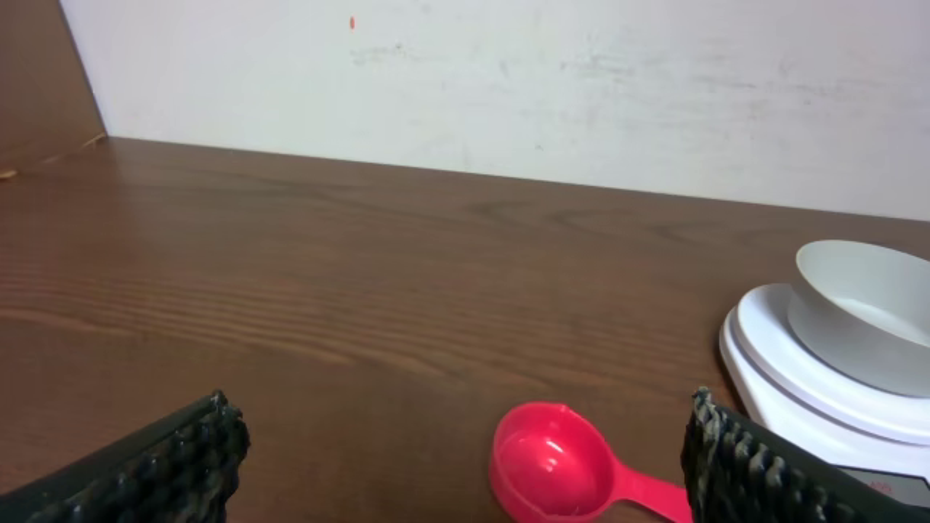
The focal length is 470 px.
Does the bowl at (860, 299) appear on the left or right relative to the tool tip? Right
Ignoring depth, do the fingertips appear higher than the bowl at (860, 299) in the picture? Nope
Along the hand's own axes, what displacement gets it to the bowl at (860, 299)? Right: 27.4 cm, down: 9.4 cm, forward: 21.0 cm
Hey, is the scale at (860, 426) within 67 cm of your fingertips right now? Yep
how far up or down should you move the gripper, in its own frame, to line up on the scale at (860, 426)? Down: 12.9 cm
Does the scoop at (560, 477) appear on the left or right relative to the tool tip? Right
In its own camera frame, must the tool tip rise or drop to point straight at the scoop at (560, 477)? Down
